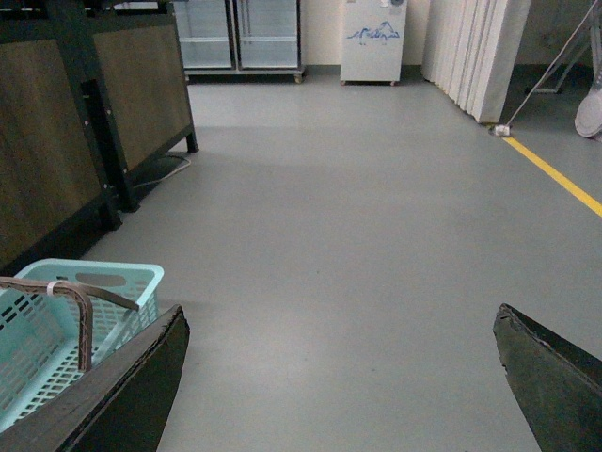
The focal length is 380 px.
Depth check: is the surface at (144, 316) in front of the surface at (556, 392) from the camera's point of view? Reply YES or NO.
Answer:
NO
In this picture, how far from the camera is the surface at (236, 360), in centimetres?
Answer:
81.3cm.
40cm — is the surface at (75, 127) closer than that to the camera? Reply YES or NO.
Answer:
NO
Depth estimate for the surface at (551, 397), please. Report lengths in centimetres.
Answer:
Close to 7.9cm.
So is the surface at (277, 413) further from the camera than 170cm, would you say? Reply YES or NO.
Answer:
NO
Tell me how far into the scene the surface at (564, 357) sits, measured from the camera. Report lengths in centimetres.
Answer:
7.6cm, roughly.
